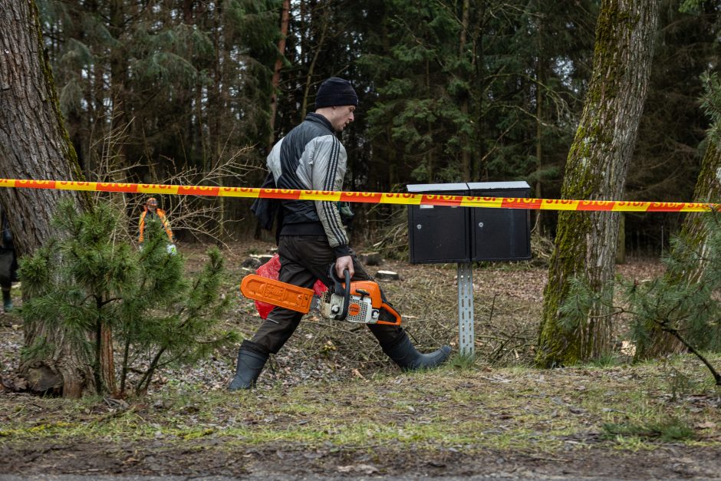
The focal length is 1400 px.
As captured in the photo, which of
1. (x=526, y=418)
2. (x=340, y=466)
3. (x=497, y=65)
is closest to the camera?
(x=340, y=466)

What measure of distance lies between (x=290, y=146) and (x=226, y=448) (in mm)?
4254

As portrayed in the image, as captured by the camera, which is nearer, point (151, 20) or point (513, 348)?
point (513, 348)

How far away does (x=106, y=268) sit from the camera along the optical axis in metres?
7.37

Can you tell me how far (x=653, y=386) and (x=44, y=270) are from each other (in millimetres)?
3862

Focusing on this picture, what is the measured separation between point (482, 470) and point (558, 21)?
38.7 m

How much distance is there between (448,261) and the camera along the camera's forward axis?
1299cm

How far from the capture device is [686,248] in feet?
24.9

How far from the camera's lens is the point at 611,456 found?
614 cm

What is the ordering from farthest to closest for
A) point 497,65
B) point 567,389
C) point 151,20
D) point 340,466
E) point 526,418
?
point 497,65, point 151,20, point 567,389, point 526,418, point 340,466

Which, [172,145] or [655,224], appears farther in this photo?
[655,224]

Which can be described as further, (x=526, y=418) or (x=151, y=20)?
(x=151, y=20)

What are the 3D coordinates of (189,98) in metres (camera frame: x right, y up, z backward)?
(-4.83, 4.02, -39.66)

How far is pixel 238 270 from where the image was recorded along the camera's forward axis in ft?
83.4

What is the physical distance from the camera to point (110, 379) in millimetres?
8602

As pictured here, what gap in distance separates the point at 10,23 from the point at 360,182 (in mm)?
48382

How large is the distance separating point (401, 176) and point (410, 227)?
4058 cm

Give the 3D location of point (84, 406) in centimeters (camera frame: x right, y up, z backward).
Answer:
(-160, -96, -815)

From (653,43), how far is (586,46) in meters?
31.6

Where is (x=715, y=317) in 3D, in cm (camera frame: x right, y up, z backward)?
(191, -41, -754)

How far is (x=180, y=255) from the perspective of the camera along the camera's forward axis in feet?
25.8

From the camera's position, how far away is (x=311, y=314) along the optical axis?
1828cm

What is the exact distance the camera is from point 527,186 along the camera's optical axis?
13.3m
